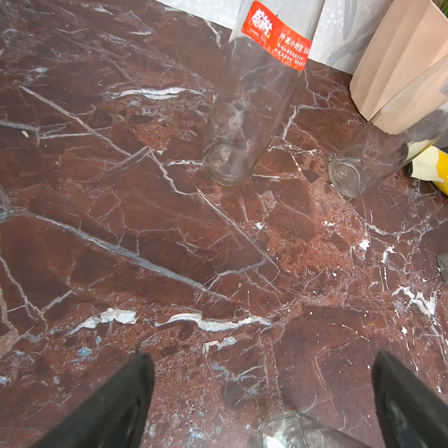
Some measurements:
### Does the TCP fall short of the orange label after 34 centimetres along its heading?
no

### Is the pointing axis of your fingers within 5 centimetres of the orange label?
no

